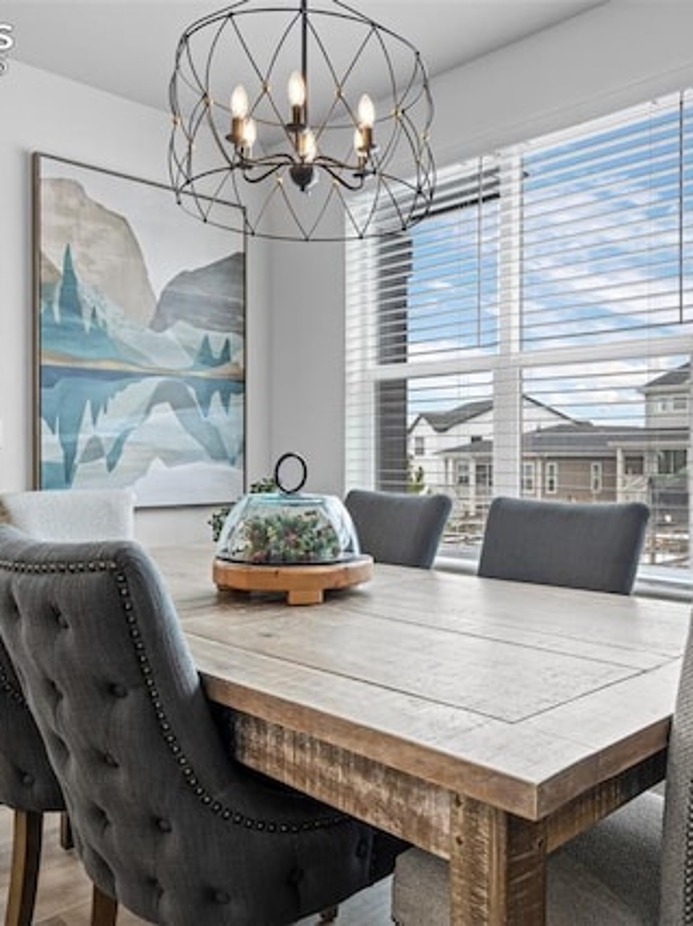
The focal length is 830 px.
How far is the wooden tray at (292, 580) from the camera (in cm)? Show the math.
Endpoints: (212, 581), (371, 577)
True span ≈ 37.0 cm
Apparent span = √((371 − 212)² + (581 − 577)²) = 159 px
Distance from the camera = focal length × true span / apparent span = 830 × 37.0 / 159 = 193.1 cm
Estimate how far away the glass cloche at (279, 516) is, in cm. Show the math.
Endpoints: (214, 554), (362, 554)
True span ≈ 35.6 cm
Apparent span = 362 − 214 = 148 px
Distance from the camera = focal length × true span / apparent span = 830 × 35.6 / 148 = 199.6 cm
